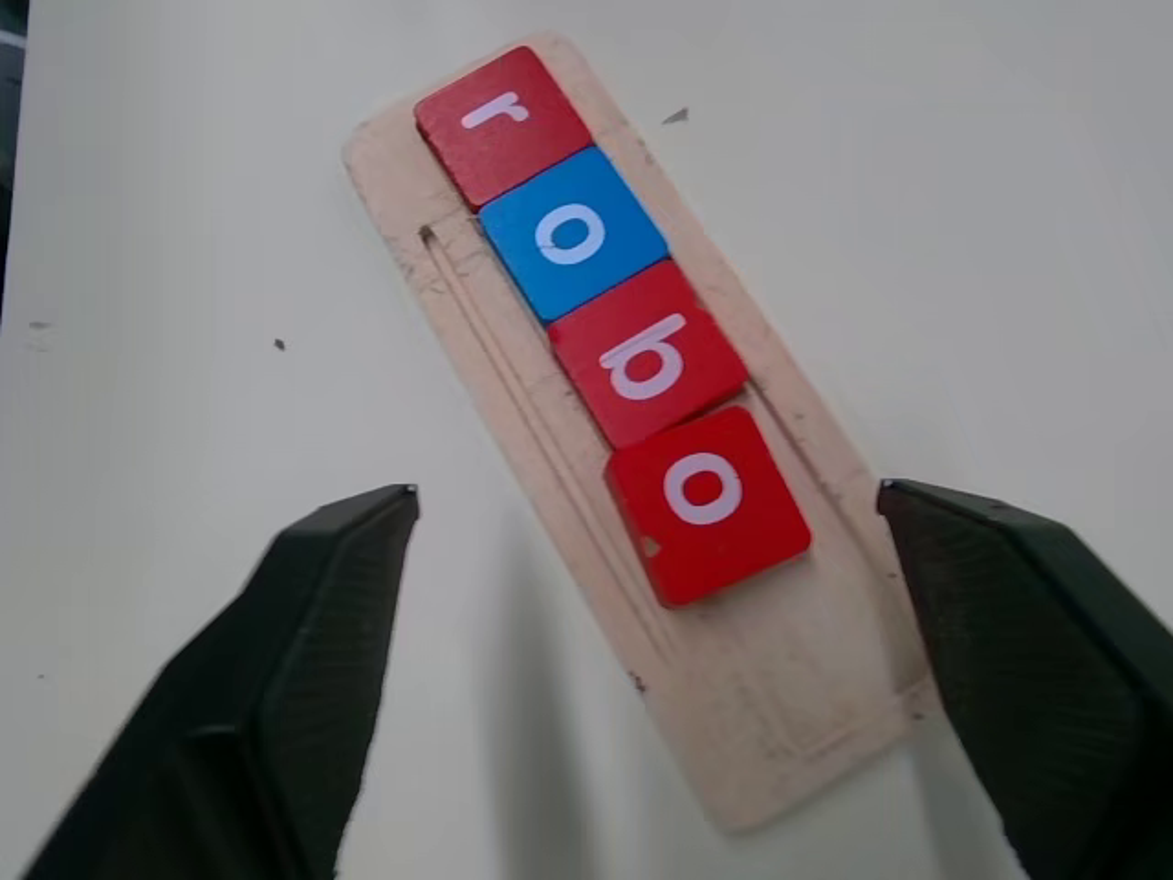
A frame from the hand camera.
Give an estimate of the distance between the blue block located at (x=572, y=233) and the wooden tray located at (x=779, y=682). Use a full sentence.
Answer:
A string stretched from the blue block located at (x=572, y=233) to the wooden tray located at (x=779, y=682) would measure 9.8 centimeters.
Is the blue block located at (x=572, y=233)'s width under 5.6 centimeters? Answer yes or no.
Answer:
Yes
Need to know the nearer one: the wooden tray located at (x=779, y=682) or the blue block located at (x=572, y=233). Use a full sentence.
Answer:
Of the wooden tray located at (x=779, y=682) and the blue block located at (x=572, y=233), the shallower in depth is the wooden tray.
